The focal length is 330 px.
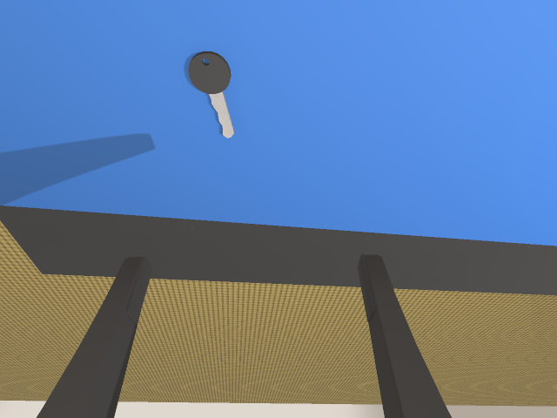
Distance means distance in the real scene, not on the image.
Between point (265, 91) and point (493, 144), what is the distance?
0.169 metres

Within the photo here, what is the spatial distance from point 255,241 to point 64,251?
19.0 cm

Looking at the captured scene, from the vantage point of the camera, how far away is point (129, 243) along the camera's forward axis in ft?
1.039

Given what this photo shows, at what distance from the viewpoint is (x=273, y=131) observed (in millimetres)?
225

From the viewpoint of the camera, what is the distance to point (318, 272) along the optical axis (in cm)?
35.9

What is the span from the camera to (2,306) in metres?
2.133

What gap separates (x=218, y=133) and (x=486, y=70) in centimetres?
17.2

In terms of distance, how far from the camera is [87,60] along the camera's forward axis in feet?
0.620

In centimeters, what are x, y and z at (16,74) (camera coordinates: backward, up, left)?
(-19.4, 8.0, 15.6)

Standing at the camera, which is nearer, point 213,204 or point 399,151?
point 399,151

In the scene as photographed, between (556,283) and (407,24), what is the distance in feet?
1.240

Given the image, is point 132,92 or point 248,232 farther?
point 248,232

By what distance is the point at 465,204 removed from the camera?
282 mm

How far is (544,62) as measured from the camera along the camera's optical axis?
0.634ft

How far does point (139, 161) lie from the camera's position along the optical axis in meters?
0.243

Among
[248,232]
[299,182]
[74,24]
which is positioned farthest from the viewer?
[248,232]

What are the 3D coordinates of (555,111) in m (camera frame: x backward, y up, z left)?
(-0.217, 0.065, -0.184)
